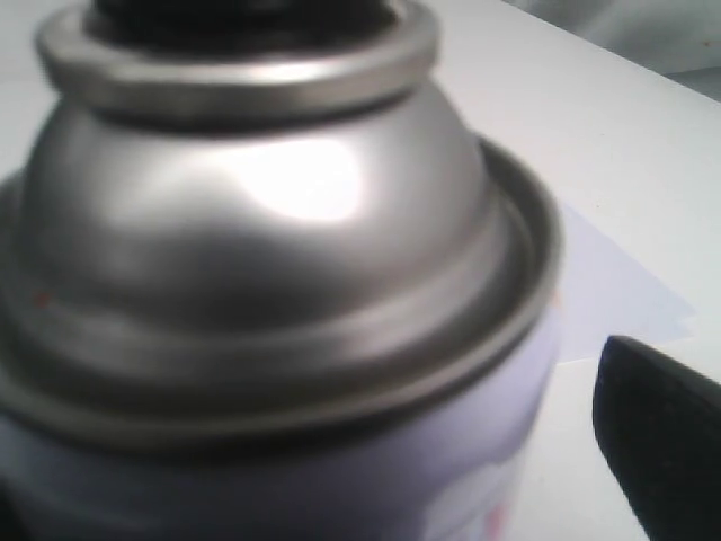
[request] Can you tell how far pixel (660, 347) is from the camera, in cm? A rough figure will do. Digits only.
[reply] 23
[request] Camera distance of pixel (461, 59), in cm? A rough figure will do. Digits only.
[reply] 54
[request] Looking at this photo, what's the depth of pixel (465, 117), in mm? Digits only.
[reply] 422
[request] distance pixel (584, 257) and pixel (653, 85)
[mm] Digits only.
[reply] 282
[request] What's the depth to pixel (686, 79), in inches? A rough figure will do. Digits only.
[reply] 22
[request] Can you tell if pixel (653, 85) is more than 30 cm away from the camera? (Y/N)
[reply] Y
